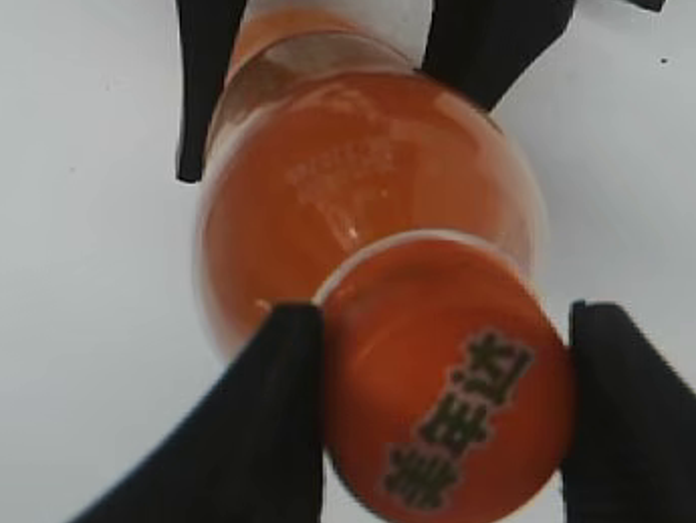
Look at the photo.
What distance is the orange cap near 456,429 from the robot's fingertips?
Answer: 1.7 cm
